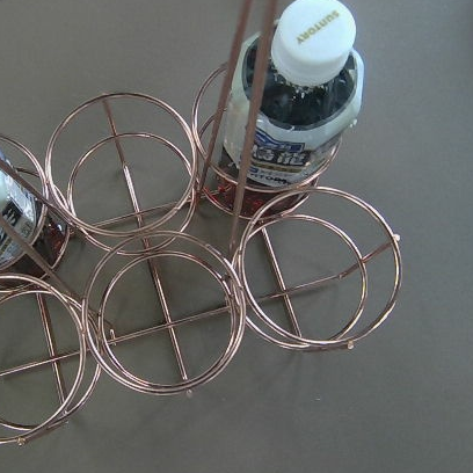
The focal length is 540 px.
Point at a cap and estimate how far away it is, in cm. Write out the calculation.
Position in the image: (317, 31)
Edges: (276, 28), (349, 52)
Size in the image = sqrt((349 - 276)^2 + (52 - 28)^2) = 77 px
True size ≈ 3.0 cm
Distance = focal length * true size / size in the image = 540 * 3.0 / 77 = 21.0 cm
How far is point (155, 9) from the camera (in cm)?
45.9
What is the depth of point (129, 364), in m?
0.388
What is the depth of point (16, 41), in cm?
45.6
